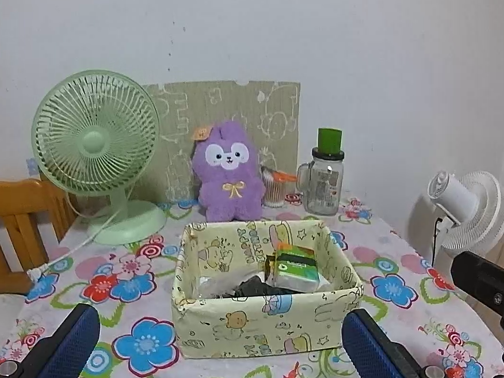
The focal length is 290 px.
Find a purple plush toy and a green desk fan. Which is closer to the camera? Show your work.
Purple plush toy: at (224, 162), depth ≈ 58.3 cm
Green desk fan: at (95, 134), depth ≈ 40.0 cm
Compare the depths: 40.0 < 58.3
Answer: green desk fan
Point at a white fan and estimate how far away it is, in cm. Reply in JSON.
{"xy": [449, 192], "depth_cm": 60.4}
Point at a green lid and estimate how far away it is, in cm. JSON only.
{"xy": [330, 138], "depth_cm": 55.3}
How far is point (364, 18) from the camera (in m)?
0.54
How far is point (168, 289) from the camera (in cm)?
42.7
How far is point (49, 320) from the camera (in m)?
0.36
